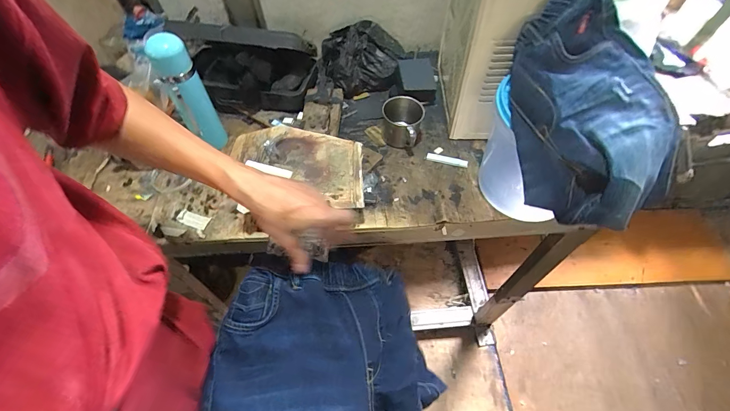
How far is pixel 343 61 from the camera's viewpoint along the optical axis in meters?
0.756

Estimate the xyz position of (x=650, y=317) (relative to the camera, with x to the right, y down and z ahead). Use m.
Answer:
(1.140, 0.446, 1.362)

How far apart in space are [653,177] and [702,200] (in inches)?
67.06

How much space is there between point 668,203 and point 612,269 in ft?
1.853

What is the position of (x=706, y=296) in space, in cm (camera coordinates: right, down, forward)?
(143.5, 38.3, 143.5)

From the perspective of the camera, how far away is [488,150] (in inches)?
26.79

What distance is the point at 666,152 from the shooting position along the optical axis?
1.448 ft

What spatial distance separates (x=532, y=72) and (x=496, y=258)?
1.105 m

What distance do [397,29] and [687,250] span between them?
1.612m

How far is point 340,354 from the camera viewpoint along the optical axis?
1.478 feet

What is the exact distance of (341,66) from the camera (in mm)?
767

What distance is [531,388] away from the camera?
1.221 metres

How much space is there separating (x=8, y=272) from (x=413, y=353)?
47.5cm

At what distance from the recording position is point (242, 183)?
15.14 inches

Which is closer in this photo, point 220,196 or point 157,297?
point 157,297

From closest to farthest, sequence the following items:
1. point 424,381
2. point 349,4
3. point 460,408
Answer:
point 424,381, point 349,4, point 460,408

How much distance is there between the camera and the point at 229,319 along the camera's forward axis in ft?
1.499

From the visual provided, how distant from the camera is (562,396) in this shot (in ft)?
3.960

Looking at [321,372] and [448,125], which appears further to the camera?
[448,125]

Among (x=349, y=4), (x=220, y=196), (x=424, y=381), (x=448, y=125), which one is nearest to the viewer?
(x=424, y=381)

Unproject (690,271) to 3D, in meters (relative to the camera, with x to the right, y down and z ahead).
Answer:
(1.399, 0.282, 1.469)

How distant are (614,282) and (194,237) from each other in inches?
62.42

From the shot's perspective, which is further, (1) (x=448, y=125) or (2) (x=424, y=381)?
(1) (x=448, y=125)
